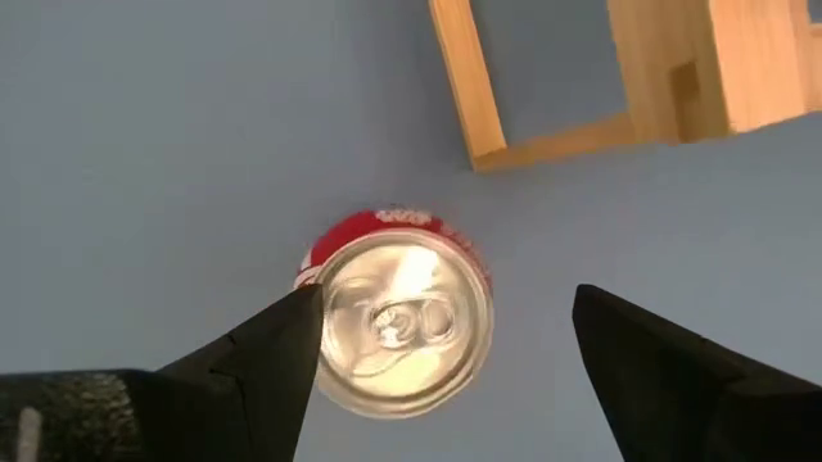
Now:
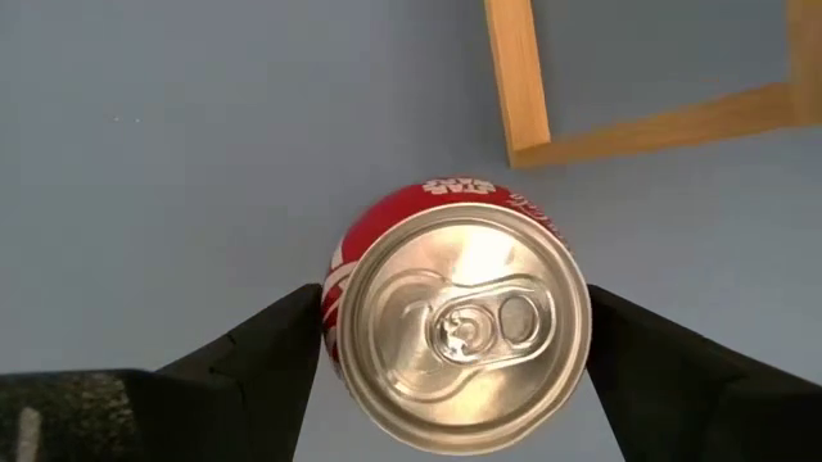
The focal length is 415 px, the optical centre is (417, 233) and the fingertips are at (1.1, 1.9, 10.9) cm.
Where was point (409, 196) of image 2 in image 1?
[363, 221]
